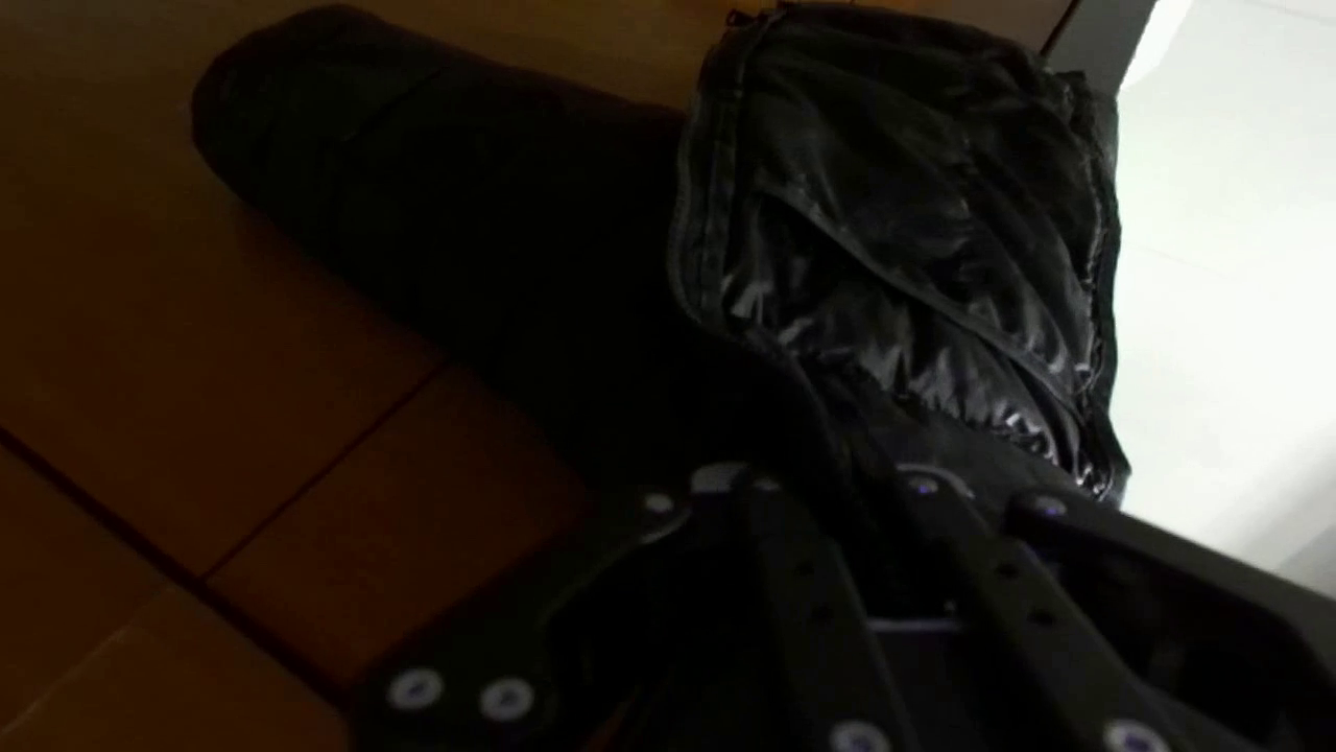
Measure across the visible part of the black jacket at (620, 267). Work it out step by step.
Real size ≈ 25.8 cm
Opposite edges: (335, 269), (1113, 266)
Size in the image = √((1113 − 335)² + (269 − 266)²) = 778 px
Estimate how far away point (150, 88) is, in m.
0.360
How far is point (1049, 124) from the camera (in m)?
0.286
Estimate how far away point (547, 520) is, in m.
0.220
